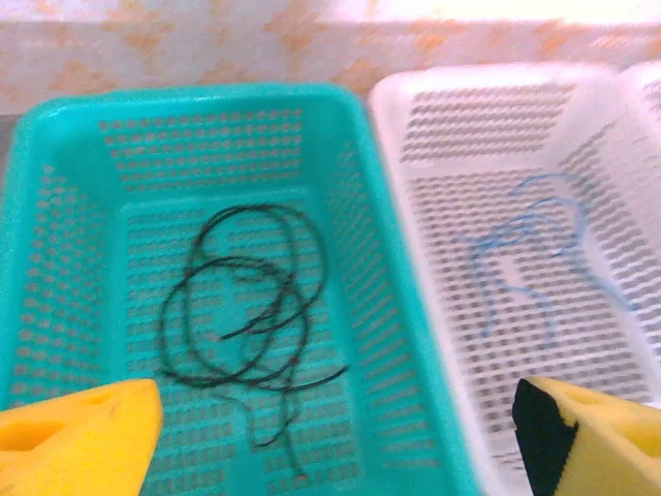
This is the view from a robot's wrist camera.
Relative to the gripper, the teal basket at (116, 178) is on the left.
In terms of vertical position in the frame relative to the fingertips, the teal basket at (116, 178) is further up.
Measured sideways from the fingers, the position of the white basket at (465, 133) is 13.8 centimeters to the right.
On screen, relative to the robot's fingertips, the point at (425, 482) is lower.
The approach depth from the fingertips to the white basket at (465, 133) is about 36.2 centimeters.
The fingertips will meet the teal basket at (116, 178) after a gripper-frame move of 19.2 centimeters to the left, 2.8 centimeters down and 28.0 centimeters forward.
